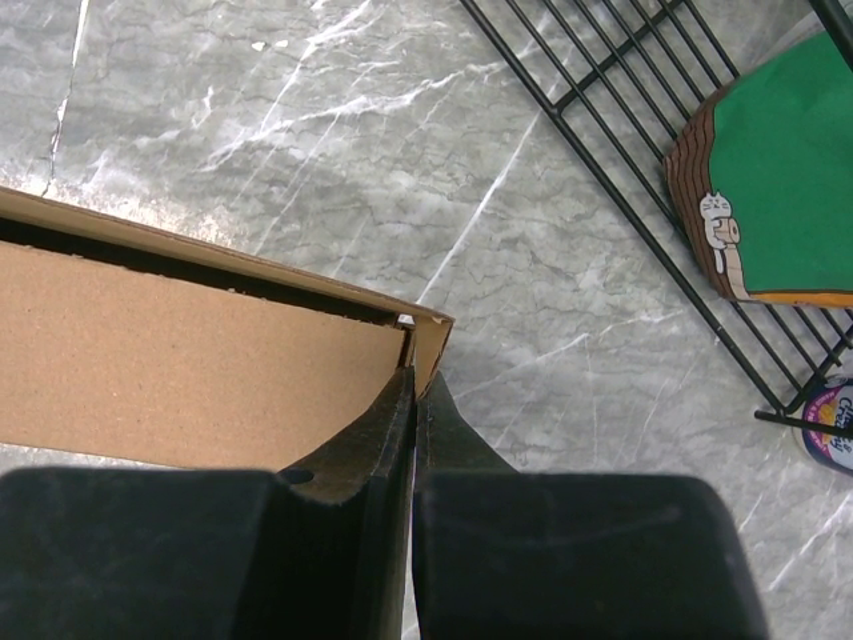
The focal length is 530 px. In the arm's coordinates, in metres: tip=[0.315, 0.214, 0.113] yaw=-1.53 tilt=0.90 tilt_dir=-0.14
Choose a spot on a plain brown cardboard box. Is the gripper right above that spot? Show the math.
Plain brown cardboard box: at (147, 350)
Where the gripper would land: (380, 356)
Gap right in the image ~ -0.072 m
Gap up in the image ~ 0.010 m
Image right, in the arm's axes = (cos(yaw), sin(yaw)) = (cos(-1.53), sin(-1.53)) = (0.041, -0.999)
Image up, in the arm's axes = (-sin(yaw), cos(yaw)) = (0.999, 0.041)
Move = gap right * image right + gap up * image up = -0.072 * (0.041, -0.999) + 0.010 * (0.999, 0.041) = (0.007, 0.072) m
Goal = tip + move = (0.315, 0.214) + (0.007, 0.072) = (0.322, 0.286) m
Distance to move = sqrt(0.007**2 + 0.072**2) = 0.072 m
Lined up (within 0.02 m)? 0.072 >= 0.02, so no
